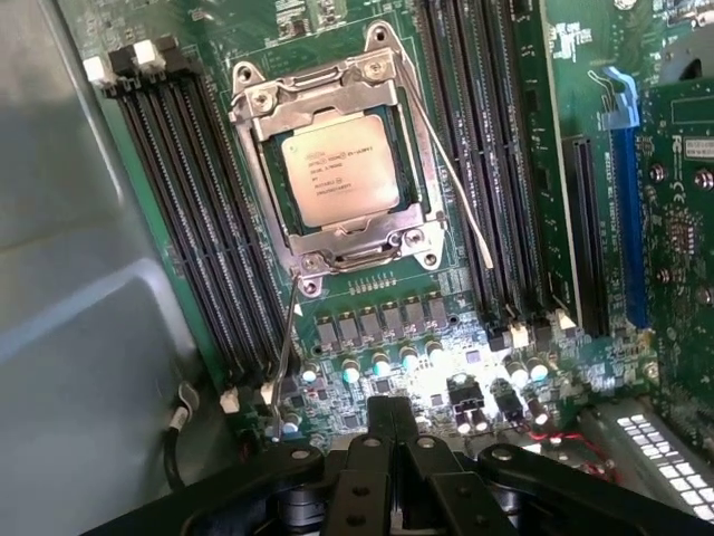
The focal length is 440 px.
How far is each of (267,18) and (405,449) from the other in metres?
0.163

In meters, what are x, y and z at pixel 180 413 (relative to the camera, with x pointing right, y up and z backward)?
(-0.079, -0.063, -0.195)

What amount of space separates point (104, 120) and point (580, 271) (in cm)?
21.4

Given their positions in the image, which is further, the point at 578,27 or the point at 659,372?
the point at 659,372

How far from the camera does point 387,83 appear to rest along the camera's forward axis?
0.170m

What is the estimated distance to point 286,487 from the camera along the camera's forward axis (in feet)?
0.303

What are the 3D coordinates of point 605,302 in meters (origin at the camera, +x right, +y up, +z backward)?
(0.112, -0.013, -0.197)

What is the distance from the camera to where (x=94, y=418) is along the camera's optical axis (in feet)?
0.478

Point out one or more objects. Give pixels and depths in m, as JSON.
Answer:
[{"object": "CPU socket", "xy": [319, 80], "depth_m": 0.171}, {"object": "green motherboard", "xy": [240, 29], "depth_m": 0.172}]

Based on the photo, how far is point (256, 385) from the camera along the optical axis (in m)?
0.204

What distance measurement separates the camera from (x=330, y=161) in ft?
0.588

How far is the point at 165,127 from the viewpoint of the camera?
18.1 centimetres

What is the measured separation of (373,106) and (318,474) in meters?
0.134

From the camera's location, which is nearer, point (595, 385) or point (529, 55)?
point (529, 55)

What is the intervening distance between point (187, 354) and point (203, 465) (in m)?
0.052

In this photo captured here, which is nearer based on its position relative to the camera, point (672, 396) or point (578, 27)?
point (578, 27)

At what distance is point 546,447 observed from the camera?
0.215m

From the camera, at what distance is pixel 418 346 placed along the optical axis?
212 mm
